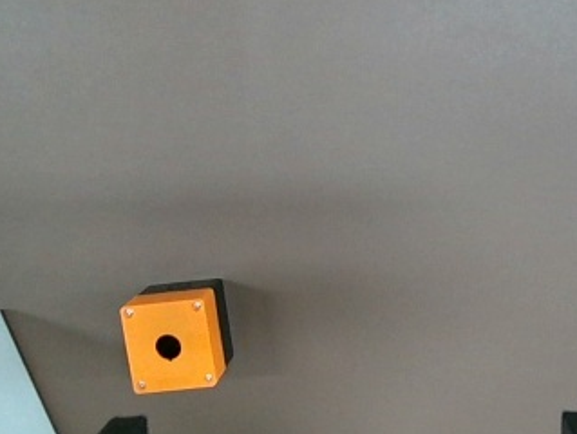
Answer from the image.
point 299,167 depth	63.5 centimetres
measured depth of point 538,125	58.9 centimetres
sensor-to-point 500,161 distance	60.1 centimetres
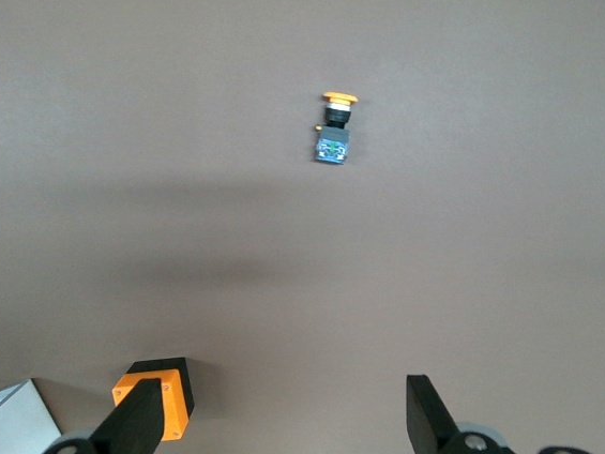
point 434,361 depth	54.8 centimetres
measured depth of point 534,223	51.0 centimetres
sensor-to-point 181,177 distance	50.8 centimetres
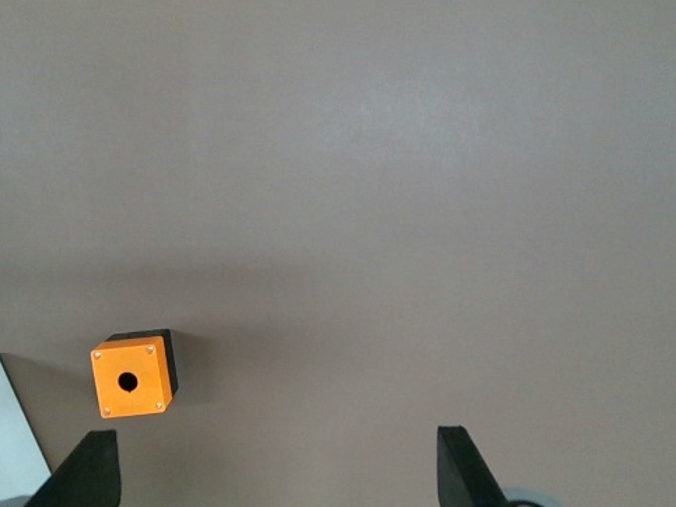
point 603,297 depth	65.1 centimetres
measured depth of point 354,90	60.5 centimetres
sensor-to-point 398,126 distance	61.3 centimetres
